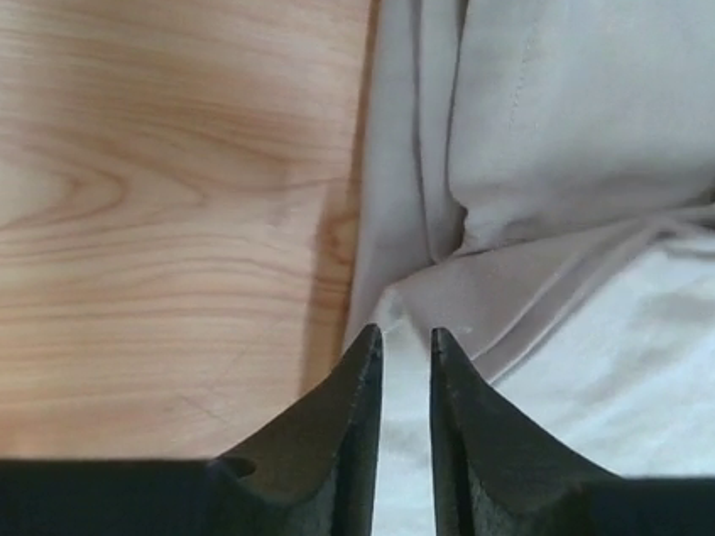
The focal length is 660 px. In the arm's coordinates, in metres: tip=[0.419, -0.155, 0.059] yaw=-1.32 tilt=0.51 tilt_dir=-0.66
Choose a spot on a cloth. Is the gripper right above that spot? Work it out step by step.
Cloth: pixel (656, 61)
Spot straight below the gripper: (340, 251)
Gap right in the picture ≈ 0.091 m
Gap up in the picture ≈ 0.046 m
Picture right, in the arm's axes = (cos(yaw), sin(yaw)) = (cos(-1.32), sin(-1.32)) = (0.248, -0.969)
Picture up, in the arm's axes = (-sin(yaw), cos(yaw)) = (0.969, 0.248)
Move = gap right * picture right + gap up * picture up = 0.091 * (0.248, -0.969) + 0.046 * (0.969, 0.248) = (0.067, -0.077) m
New position = tip + move = (0.419, -0.155) + (0.067, -0.077) = (0.486, -0.232) m
Distance to move = sqrt(0.067^2 + (-0.077)^2) = 0.102 m
Lined up (within 0.02 m)? 0.102 >= 0.02, so no
